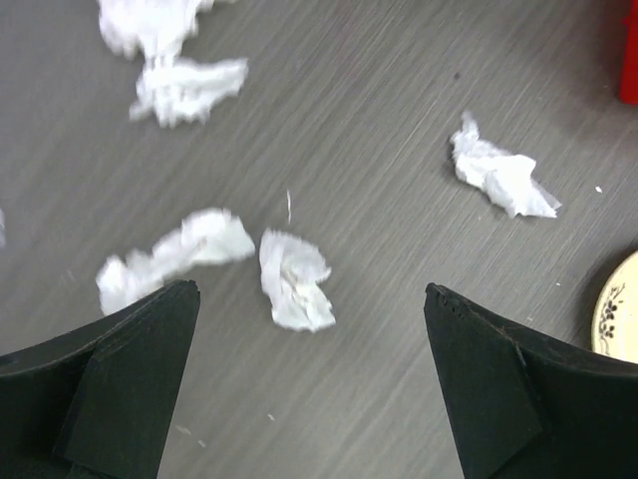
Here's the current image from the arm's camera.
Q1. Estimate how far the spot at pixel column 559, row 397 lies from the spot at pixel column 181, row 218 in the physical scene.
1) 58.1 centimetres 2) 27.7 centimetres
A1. 2

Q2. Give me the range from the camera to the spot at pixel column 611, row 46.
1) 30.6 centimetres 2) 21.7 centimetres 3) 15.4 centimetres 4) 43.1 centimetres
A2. 1

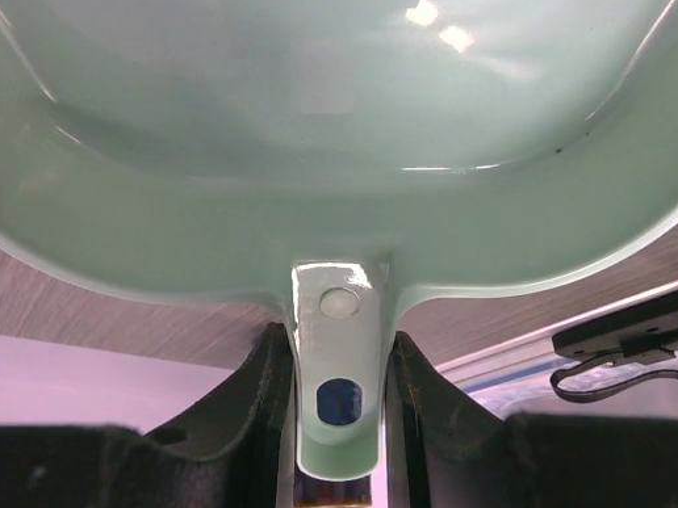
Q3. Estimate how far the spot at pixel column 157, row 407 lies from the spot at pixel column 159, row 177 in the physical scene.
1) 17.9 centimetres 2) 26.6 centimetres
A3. 2

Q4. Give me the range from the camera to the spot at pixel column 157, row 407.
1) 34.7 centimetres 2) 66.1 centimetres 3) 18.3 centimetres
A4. 1

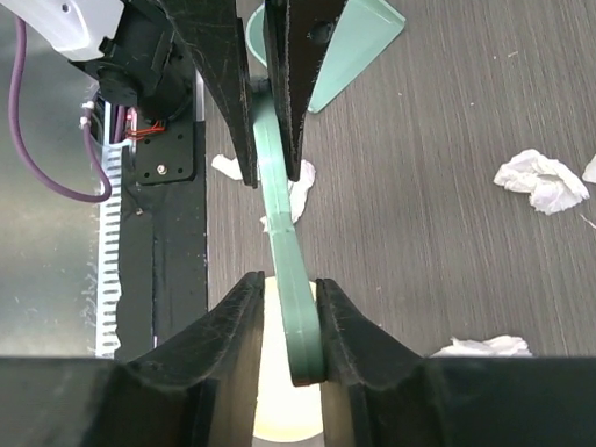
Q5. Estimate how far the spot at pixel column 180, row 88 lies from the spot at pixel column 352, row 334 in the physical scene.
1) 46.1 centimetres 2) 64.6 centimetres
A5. 1

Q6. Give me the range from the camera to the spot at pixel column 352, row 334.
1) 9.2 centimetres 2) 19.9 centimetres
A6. 1

